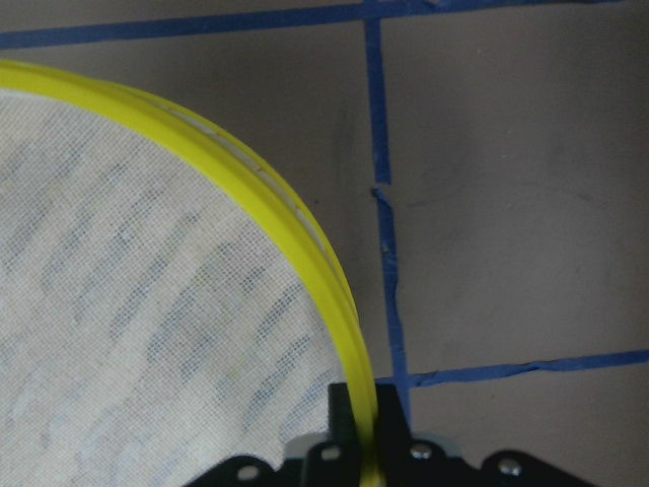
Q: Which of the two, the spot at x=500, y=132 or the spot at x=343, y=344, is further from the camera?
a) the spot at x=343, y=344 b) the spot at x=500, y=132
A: b
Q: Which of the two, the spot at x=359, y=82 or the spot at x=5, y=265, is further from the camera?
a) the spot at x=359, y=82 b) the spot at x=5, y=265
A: a
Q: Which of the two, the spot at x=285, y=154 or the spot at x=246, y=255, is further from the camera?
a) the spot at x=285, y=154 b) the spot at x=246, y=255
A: a
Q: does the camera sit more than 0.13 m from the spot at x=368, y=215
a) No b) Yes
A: b
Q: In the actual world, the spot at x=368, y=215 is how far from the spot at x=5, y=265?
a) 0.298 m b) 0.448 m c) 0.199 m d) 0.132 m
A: c
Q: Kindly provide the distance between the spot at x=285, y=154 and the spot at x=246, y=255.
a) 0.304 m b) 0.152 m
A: b
